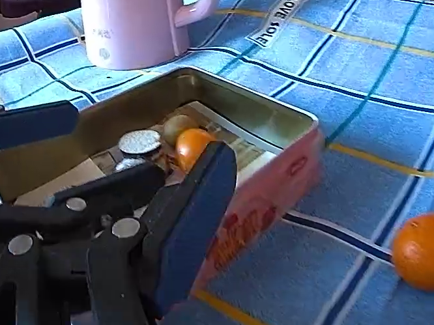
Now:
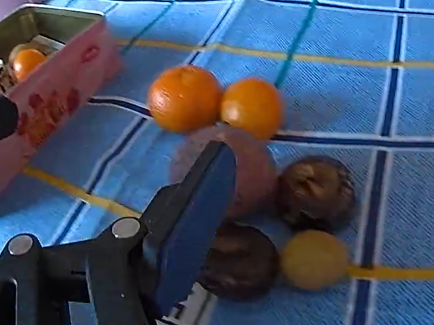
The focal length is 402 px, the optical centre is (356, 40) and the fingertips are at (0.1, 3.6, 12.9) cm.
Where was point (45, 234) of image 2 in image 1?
out of view
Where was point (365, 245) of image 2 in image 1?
out of view
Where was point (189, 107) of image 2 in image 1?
out of view
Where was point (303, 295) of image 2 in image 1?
out of view
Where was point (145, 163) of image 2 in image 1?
[387, 322]
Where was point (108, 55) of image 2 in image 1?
[313, 165]
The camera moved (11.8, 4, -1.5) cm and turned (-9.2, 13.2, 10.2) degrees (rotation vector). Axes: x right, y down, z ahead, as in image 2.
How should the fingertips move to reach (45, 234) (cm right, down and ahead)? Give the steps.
Match in image 1: out of view, so can't triangulate
Depth: about 14.6 cm
Right of the camera: about -16.6 cm
Down from the camera: about 10.3 cm
From the fingertips = (right, down, depth) - fingertips = (-16.6, 10.3, 14.6) - (0.1, 3.6, 12.9) = (-16.7, 6.7, 1.7) cm
Would closing now pinch that exact spot? no
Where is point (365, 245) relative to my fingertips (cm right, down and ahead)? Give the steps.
Match in image 1: out of view, so can't triangulate
Depth: about 16.2 cm
Right of the camera: about 0.4 cm
Down from the camera: about 9.2 cm
From the fingertips = (right, down, depth) - fingertips = (0.4, 9.2, 16.2) - (0.1, 3.6, 12.9) = (0.3, 5.6, 3.3) cm
Would closing now pinch that exact spot? no
